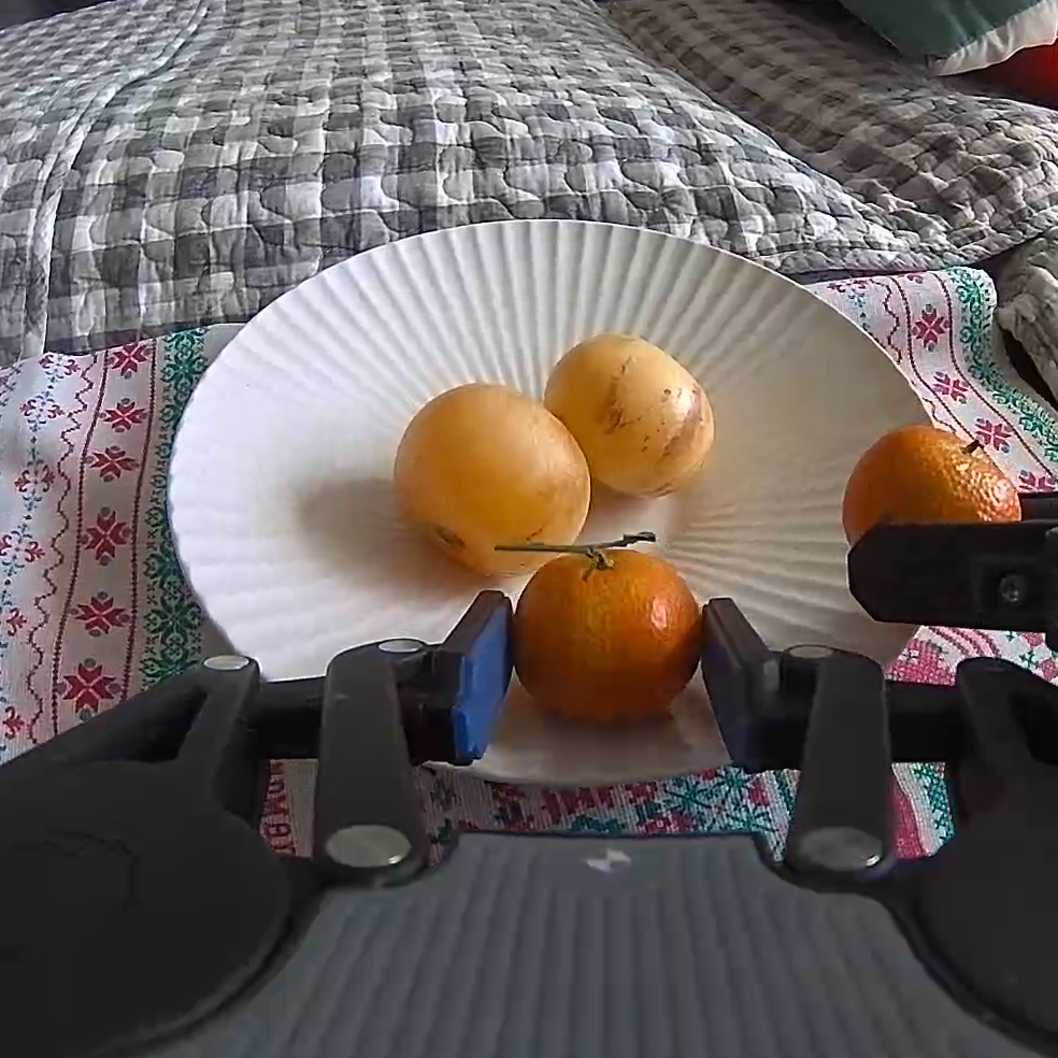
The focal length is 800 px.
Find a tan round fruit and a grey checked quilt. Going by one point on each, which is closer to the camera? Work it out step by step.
Tan round fruit: pixel (489, 472), depth ≈ 18.8 cm
Grey checked quilt: pixel (155, 161), depth ≈ 28.5 cm
Comparison: 18.8 < 28.5
Answer: tan round fruit
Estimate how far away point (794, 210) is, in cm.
31.9
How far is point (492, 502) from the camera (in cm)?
18.7
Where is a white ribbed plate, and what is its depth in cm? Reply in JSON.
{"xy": [304, 565], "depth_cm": 18.4}
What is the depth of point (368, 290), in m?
0.257
